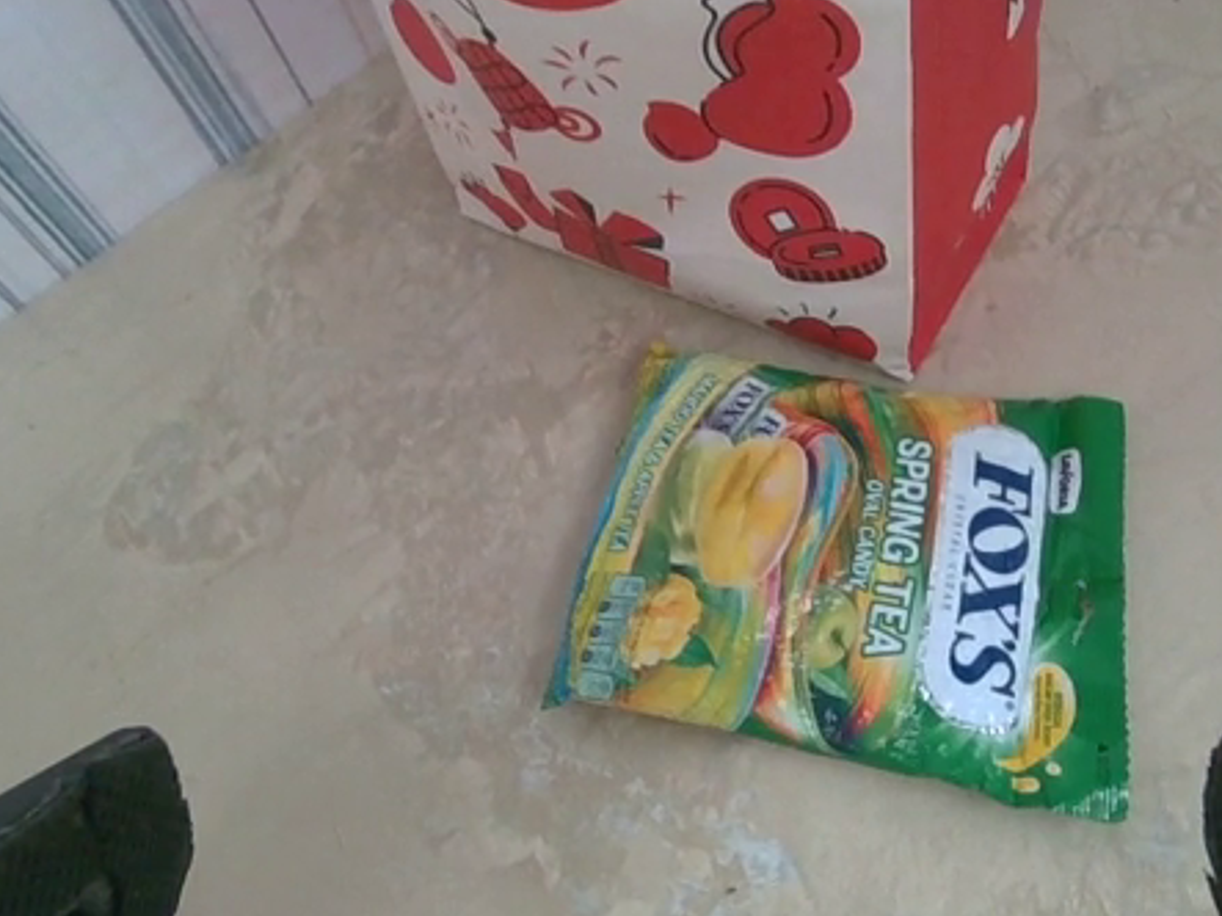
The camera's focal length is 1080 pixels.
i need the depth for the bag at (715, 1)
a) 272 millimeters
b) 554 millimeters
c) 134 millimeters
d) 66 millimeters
a
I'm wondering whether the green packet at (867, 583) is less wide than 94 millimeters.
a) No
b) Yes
a
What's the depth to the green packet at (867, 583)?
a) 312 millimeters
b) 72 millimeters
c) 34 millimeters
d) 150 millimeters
a
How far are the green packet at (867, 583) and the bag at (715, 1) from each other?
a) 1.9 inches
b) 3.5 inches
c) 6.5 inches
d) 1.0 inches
c
